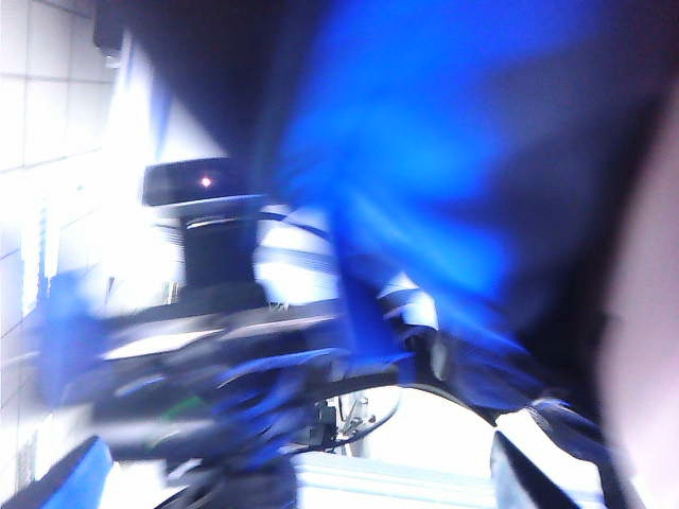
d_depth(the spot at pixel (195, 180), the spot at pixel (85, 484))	166 mm.
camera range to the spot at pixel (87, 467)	86 mm.
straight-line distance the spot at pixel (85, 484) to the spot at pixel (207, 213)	176 mm.
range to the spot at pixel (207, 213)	247 mm.
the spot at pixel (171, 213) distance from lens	248 mm.
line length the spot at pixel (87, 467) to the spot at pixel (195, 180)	183 mm.
